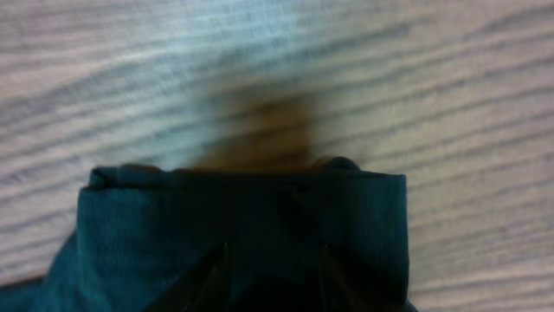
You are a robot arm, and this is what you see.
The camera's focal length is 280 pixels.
How far do you have to raise or lower the gripper, in its own frame, to point straight at the dark fabric seen at (157,216)?
=> Up by 0.1 centimeters.
Looking at the gripper, is the dark fabric seen at (157,216) off to its left or its right?
=> Left.
How much more forward travel do the fingers need to be level with the dark fabric seen at (157,216)?
=> 2.1 centimeters.
